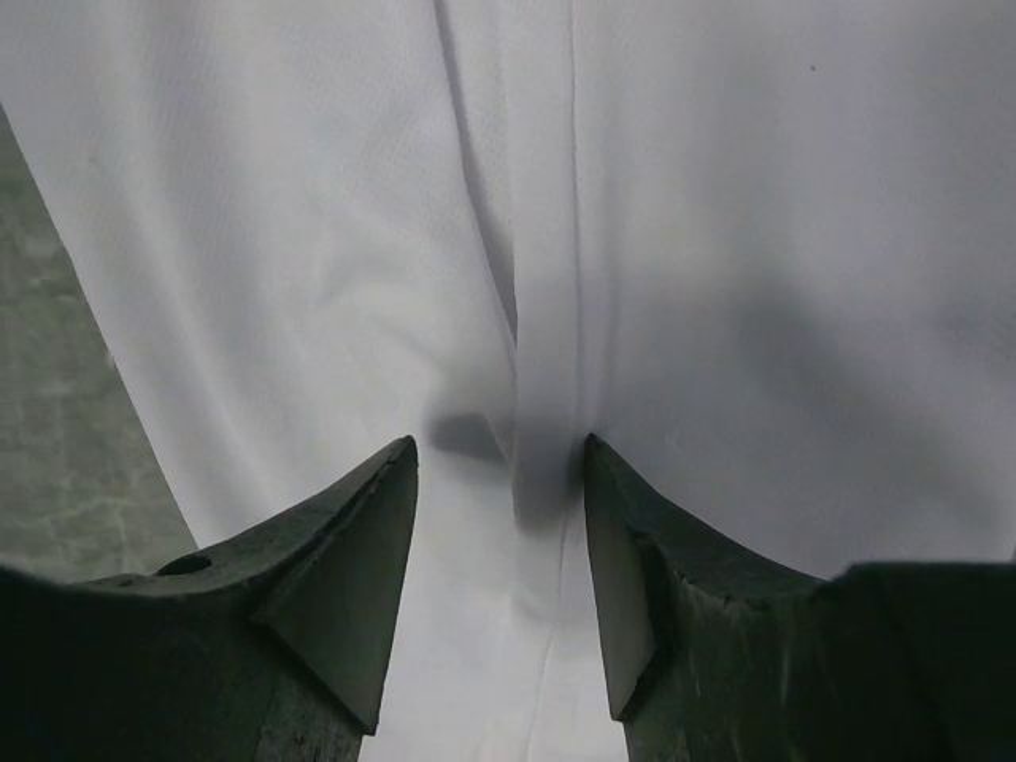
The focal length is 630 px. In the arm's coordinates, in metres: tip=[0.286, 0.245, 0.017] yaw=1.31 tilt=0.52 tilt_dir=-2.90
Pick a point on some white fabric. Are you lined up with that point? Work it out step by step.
White fabric: pixel (700, 230)
Spot straight below the gripper: (501, 450)
Gap right in the image ~ 0.041 m
Gap up in the image ~ 0.053 m
Image right, in the arm's axes = (cos(yaw), sin(yaw)) = (cos(1.31), sin(1.31)) = (0.258, 0.966)
Image up, in the arm's axes = (-sin(yaw), cos(yaw)) = (-0.966, 0.258)
Move = gap right * image right + gap up * image up = 0.041 * (0.258, 0.966) + 0.053 * (-0.966, 0.258) = (-0.041, 0.053) m
Goal = tip + move = (0.286, 0.245) + (-0.041, 0.053) = (0.245, 0.298) m
Length of the move = sqrt((-0.041)**2 + 0.053**2) = 0.067 m
Lined up (within 0.02 m)? 0.067 >= 0.02, so no
